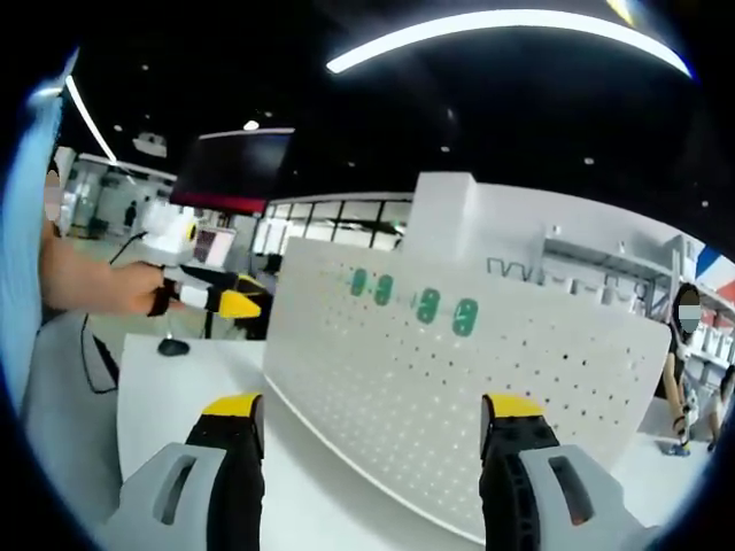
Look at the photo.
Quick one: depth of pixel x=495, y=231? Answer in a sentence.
It's 251.5 cm away.

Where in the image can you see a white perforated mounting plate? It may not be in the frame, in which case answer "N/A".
x=459, y=392

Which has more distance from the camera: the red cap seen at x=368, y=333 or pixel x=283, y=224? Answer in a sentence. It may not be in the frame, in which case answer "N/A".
N/A

